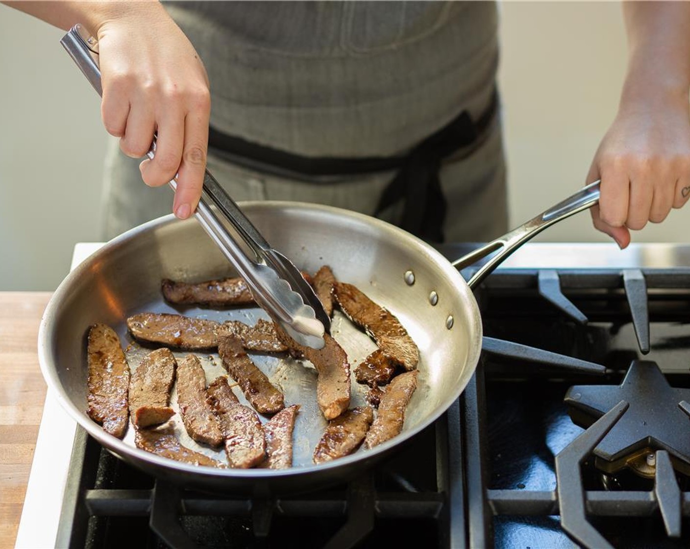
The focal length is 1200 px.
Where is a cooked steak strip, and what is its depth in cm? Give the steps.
Pixel: (211, 292)
Edge pixels: (163, 293), (311, 282)
Span in pixels = √((311 - 163)² + (293 - 282)²) = 148 px
Real span ≈ 11.4 cm
Depth = focal length · real span / span in pixels = 1200 · 11.4 / 148 = 92.4 cm
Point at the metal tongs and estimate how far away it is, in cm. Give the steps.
Pixel: (264, 262)
Edge pixels: (68, 33), (322, 345)
Span in pixels = √((322 - 68)² + (345 - 33)²) = 402 px
Real span ≈ 28.7 cm
Depth = focal length · real span / span in pixels = 1200 · 28.7 / 402 = 85.7 cm
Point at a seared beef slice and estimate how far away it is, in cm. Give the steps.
Pixel: (108, 380)
Edge pixels: (102, 324), (113, 436)
Span in pixels = √((113 - 102)² + (436 - 324)²) = 113 px
Real span ≈ 7.9 cm
Depth = focal length · real span / span in pixels = 1200 · 7.9 / 113 = 83.9 cm
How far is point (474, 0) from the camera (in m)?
1.097
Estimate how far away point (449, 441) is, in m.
0.788
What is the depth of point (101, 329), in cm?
87.6
